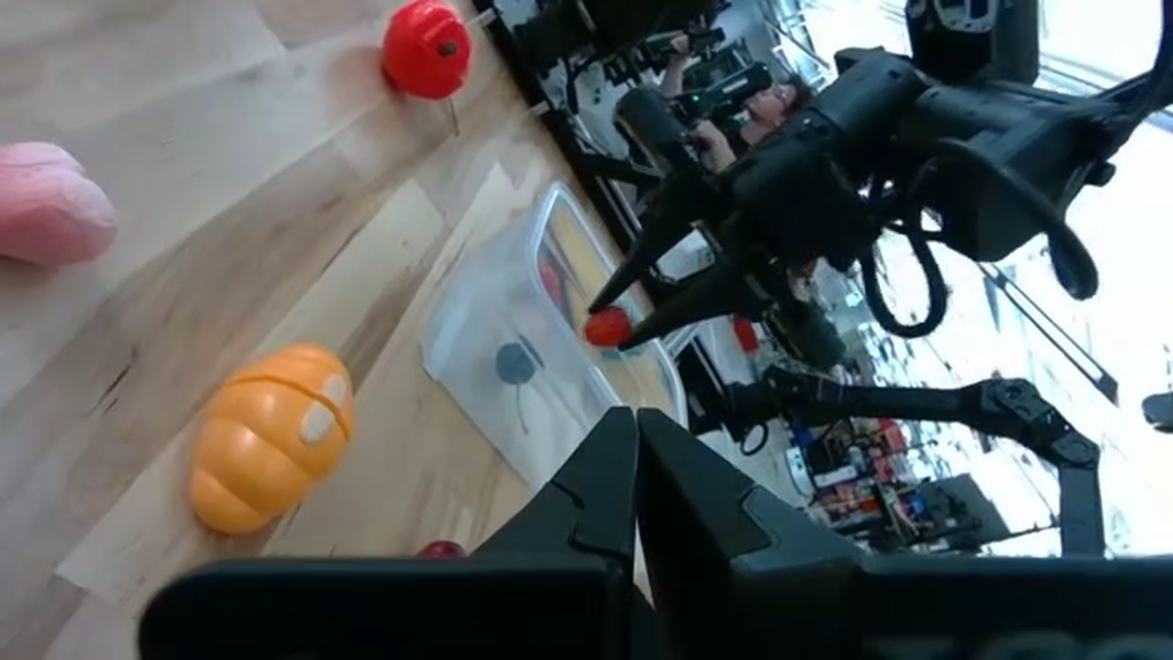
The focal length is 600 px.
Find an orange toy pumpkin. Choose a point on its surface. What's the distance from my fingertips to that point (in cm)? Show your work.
Where the fingertips would meet: pixel (645, 439), depth ≈ 11.0 cm
Orange toy pumpkin: pixel (272, 437), depth ≈ 18.3 cm
Ahead = object depth - fingertip depth = 18.3 - 11.0 = 7.3 cm
Right of the fingertips ≈ -10.9 cm
Down from the fingertips ≈ 1.3 cm
Total distance = √(ahead² + right² + down²) = √(7.3² + (-10.9)² + 1.3²) = 13.2 cm
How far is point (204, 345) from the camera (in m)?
0.203
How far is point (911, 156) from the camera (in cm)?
30.9
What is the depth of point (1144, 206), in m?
2.906
